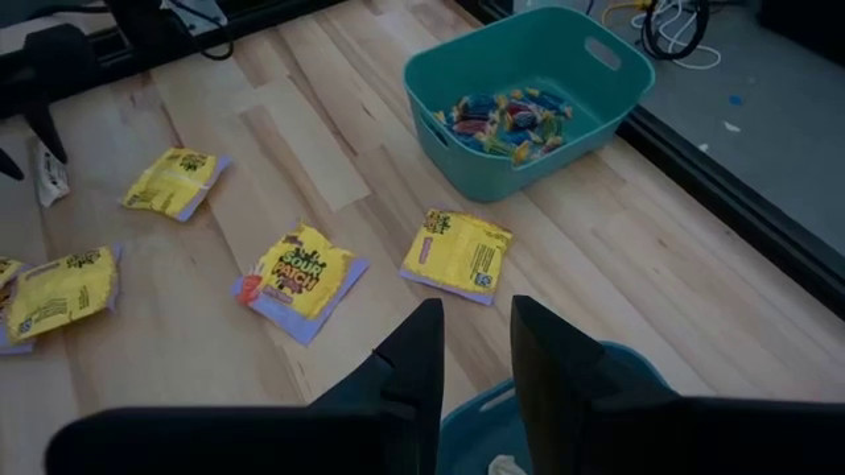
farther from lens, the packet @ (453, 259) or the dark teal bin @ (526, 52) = dark teal bin
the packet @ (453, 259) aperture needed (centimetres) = 8
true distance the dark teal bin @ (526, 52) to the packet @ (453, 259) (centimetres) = 25
